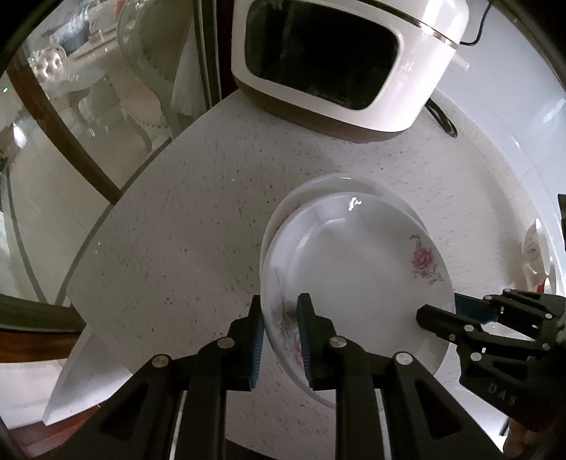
depth of the speckled countertop at (177, 230)
In metres, please.
=> 0.178 m
Tell me how much more distant the surface at (278, 171) is than the plain white plate at (318, 188). In metres, please.
=> 0.041 m
What distance is the surface at (196, 167) from the camera at? In metres, please.
=> 0.198 m
